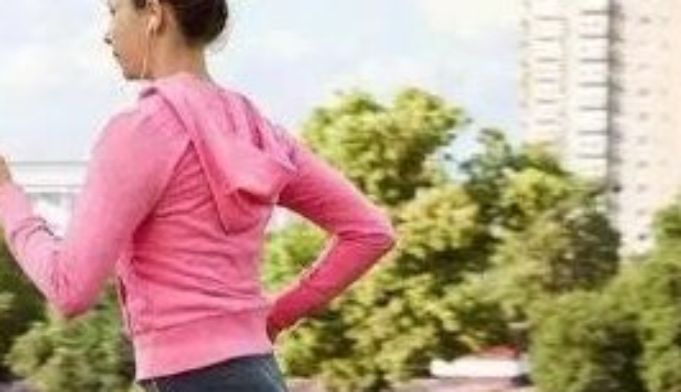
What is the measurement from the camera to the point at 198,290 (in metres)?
6.25

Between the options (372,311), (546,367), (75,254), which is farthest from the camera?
(546,367)

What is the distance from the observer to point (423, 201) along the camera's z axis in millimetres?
61413

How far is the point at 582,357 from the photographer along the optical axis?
7784 centimetres

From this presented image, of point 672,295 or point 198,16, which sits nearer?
point 198,16

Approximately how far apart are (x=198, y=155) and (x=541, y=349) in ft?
244

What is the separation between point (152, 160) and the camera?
6132 millimetres

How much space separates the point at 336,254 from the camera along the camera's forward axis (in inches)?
271

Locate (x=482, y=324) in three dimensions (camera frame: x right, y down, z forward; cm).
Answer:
(329, 297, 6103)

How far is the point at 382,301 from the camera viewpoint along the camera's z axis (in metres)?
61.1

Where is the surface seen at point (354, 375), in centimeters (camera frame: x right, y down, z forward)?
(33, 419, 6129)

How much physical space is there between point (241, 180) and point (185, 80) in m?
0.29

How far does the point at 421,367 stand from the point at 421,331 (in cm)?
93

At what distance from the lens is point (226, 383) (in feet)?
20.3

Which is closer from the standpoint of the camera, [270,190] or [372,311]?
[270,190]

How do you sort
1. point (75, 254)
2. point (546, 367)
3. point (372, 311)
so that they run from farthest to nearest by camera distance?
point (546, 367) > point (372, 311) > point (75, 254)

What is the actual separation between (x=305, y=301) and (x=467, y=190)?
186ft

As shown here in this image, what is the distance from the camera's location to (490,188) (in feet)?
210

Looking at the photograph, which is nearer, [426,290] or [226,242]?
[226,242]

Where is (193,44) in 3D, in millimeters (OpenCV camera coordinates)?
(-357, -367, 6351)

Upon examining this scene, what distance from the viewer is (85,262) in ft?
19.7

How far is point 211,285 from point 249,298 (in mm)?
104

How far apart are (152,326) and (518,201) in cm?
5699
